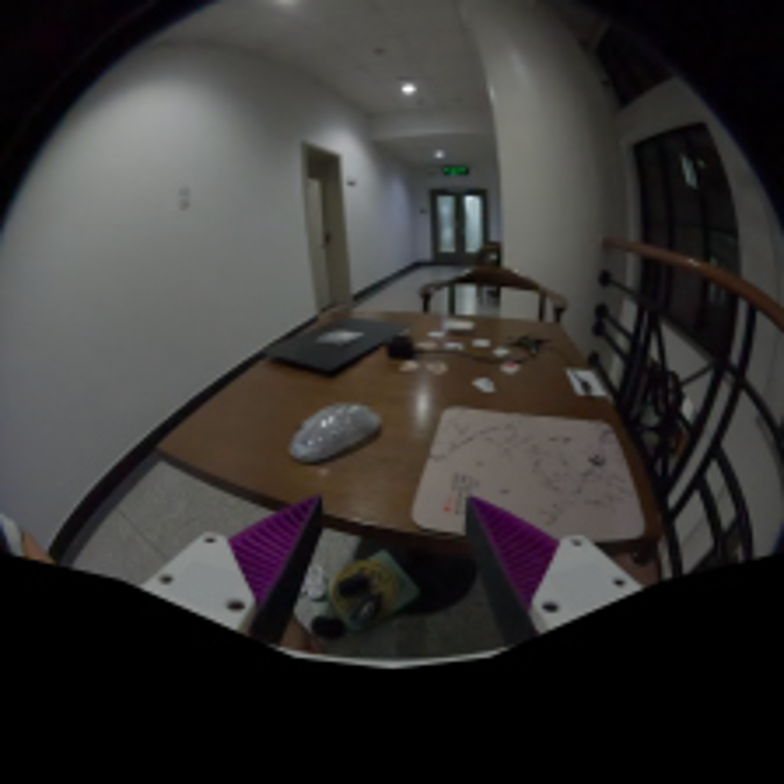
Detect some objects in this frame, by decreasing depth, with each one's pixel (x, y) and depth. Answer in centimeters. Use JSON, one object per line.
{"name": "glass double door", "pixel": [456, 218], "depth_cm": 604.0}
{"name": "wooden chair", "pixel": [484, 274], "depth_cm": 141.5}
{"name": "black laptop", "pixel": [330, 348], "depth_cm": 66.2}
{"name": "black power adapter", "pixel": [400, 348], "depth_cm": 61.3}
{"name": "gray computer mouse", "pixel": [334, 432], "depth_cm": 37.7}
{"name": "beige mouse pad", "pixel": [561, 477], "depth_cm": 30.3}

